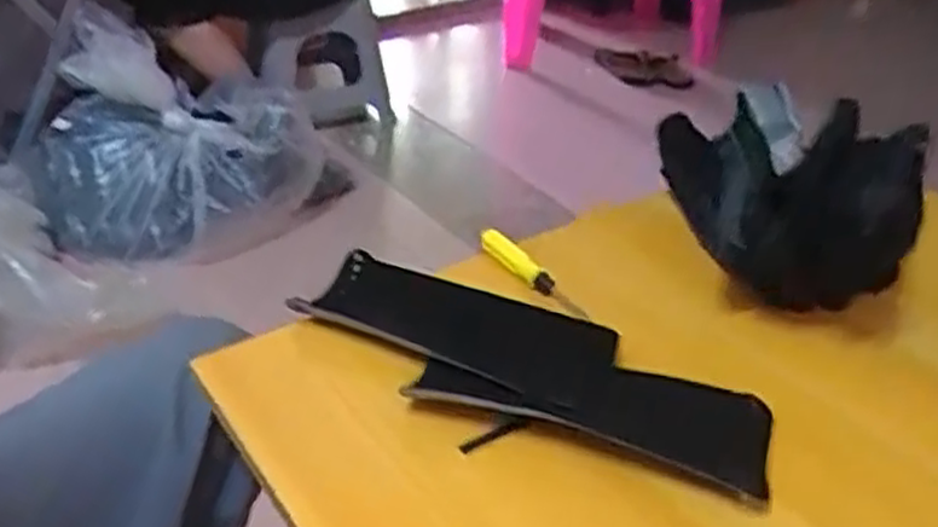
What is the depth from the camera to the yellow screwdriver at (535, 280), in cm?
60.8
